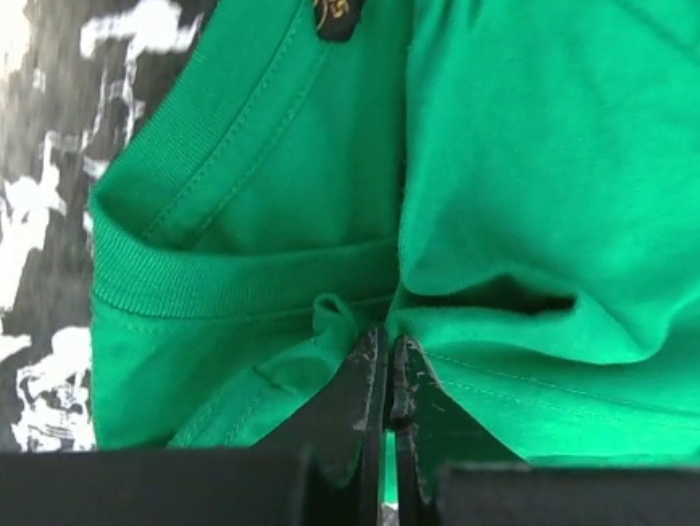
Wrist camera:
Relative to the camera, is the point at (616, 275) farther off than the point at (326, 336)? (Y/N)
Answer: Y
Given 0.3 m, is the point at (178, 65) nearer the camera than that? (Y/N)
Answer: Y
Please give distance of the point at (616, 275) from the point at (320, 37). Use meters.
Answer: 0.112 m
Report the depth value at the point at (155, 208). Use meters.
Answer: 0.146 m
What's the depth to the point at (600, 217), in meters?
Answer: 0.179 m
